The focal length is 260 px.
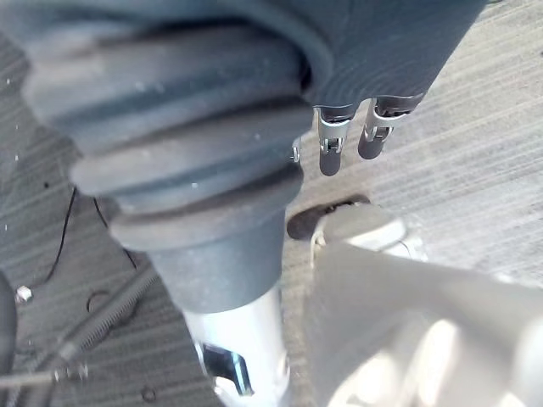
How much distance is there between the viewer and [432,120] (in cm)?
53.5

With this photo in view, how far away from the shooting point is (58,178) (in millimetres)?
716

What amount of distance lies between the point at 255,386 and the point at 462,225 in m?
0.635

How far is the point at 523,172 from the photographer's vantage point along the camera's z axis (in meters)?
0.523

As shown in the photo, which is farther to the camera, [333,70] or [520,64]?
[520,64]

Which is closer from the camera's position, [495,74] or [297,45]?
[297,45]

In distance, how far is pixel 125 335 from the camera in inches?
27.45

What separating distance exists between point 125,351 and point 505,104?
1.080 meters

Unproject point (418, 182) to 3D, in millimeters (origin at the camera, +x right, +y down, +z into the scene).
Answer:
(329, -68, 550)

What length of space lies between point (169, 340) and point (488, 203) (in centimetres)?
82.0

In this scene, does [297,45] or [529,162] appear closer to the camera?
[297,45]

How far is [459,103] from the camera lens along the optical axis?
20.74 inches

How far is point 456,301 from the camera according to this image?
0.143 metres

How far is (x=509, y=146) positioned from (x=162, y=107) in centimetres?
71.8

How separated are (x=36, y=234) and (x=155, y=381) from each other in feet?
1.771

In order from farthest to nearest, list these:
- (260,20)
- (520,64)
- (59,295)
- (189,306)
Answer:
(59,295)
(520,64)
(189,306)
(260,20)

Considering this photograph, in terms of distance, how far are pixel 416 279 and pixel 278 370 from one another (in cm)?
13.8

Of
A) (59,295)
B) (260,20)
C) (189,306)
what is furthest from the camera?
(59,295)

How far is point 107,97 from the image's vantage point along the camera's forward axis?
4.2 centimetres

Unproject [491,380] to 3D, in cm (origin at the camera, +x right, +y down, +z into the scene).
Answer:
(10.2, 7.5, 11.3)

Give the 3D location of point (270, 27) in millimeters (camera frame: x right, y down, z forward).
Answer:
(1, -35, 47)

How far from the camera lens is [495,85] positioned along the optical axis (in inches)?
20.30

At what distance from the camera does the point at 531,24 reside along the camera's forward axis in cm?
49.7
